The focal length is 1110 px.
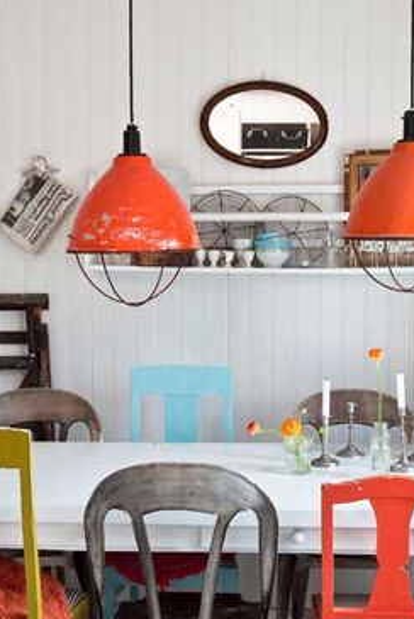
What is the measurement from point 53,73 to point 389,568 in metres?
2.61

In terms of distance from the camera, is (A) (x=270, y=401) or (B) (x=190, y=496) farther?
(A) (x=270, y=401)

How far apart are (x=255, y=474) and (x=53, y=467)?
0.66m

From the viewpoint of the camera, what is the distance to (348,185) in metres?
4.38

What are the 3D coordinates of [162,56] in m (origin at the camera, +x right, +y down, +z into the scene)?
(-0.18, -1.01, 4.46)

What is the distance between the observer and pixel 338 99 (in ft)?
14.5

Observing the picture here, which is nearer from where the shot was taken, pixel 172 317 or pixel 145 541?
pixel 145 541

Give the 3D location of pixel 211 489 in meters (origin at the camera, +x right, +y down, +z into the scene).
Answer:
(0.01, 0.44, 2.71)

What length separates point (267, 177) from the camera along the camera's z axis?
175 inches

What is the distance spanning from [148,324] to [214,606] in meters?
1.66

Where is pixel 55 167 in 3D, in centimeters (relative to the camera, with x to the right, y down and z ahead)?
(-62, -58, 451)

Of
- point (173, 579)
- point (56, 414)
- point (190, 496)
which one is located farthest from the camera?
point (56, 414)

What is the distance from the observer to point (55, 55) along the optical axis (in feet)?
14.7

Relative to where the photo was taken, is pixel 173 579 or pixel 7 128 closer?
pixel 173 579

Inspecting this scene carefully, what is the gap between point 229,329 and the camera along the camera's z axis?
4512mm

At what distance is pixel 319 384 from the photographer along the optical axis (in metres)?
4.52

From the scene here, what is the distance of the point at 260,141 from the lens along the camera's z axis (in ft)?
14.5

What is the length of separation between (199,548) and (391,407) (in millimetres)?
1248

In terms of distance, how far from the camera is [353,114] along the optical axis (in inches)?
174

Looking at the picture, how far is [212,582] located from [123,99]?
232 cm

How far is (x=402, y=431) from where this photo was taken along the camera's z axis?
3.57 meters

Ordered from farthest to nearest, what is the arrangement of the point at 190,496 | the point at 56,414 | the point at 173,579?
1. the point at 56,414
2. the point at 173,579
3. the point at 190,496

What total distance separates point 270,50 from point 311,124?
338mm
